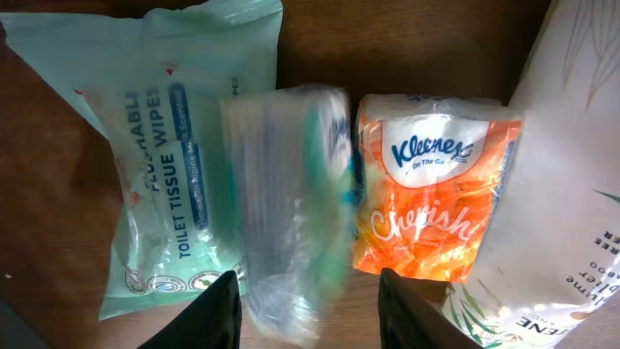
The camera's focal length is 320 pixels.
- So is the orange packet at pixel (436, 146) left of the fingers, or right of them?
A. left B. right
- B
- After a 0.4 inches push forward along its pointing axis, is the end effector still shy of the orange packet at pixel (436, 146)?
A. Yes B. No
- A
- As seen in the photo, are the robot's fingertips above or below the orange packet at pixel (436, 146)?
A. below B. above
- A
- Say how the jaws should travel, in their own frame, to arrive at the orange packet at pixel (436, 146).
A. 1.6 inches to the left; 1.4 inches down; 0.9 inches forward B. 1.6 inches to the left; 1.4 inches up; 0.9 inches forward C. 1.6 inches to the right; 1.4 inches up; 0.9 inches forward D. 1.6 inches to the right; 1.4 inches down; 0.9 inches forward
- C
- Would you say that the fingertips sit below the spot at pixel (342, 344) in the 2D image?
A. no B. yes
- A
